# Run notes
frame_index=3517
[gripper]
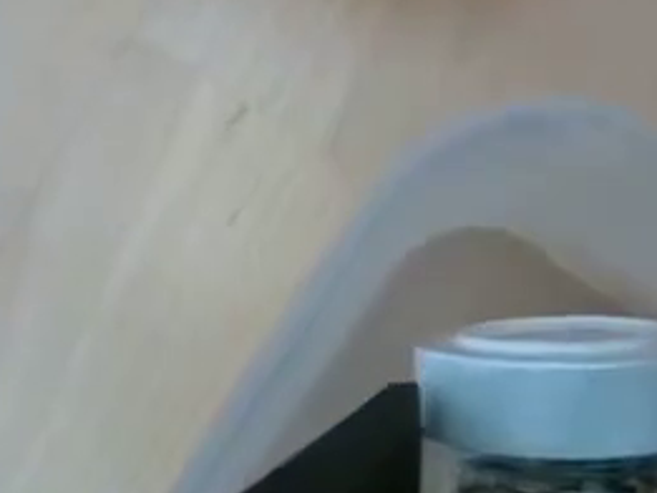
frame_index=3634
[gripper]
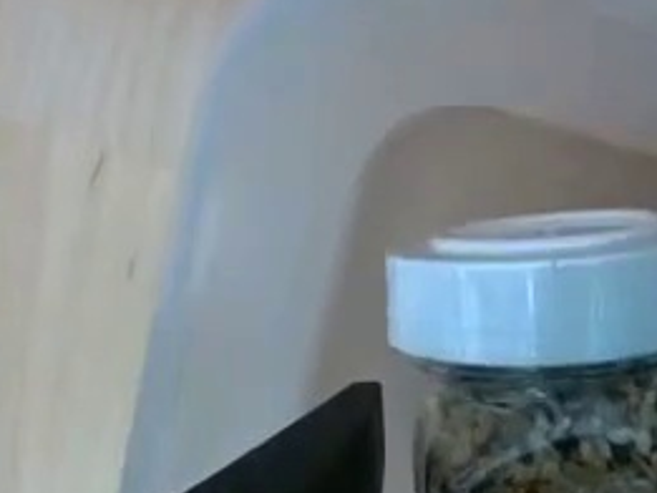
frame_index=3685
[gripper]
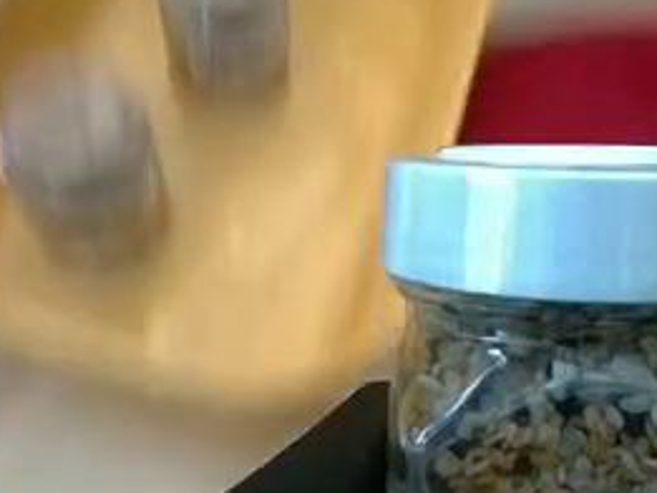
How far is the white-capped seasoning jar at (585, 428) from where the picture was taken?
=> 7.2cm
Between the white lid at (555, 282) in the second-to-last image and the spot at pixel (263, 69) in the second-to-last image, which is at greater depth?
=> the spot at pixel (263, 69) in the second-to-last image
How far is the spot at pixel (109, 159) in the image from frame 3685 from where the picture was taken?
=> 22.9cm
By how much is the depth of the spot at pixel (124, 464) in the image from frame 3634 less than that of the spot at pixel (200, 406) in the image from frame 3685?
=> 12.0cm
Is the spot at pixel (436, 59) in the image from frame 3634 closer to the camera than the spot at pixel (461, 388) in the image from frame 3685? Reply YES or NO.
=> NO
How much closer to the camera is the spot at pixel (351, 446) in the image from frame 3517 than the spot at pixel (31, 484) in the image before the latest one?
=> 5.9cm
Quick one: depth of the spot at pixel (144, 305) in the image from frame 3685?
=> 26.9cm
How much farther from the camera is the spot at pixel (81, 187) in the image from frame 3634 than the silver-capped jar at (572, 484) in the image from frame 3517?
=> 4.6cm
